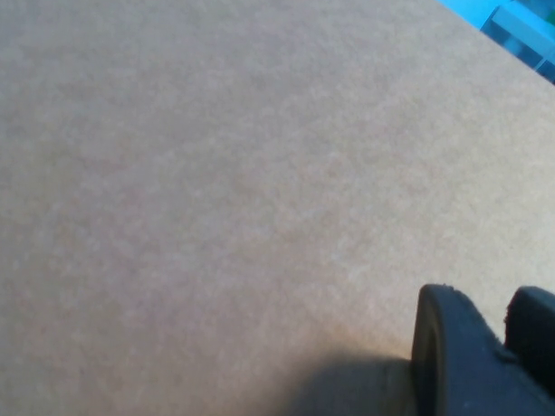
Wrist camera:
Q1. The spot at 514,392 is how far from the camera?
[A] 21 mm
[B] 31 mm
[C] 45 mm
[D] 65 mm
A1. [D] 65 mm

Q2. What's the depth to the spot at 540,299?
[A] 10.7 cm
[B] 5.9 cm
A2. [A] 10.7 cm

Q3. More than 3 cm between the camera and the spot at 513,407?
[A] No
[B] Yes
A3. [B] Yes

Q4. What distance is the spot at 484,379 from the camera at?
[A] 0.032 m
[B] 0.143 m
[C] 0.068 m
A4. [C] 0.068 m

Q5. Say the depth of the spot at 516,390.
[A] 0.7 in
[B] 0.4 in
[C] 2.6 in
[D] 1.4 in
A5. [C] 2.6 in

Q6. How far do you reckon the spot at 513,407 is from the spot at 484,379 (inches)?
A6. 0.4 in

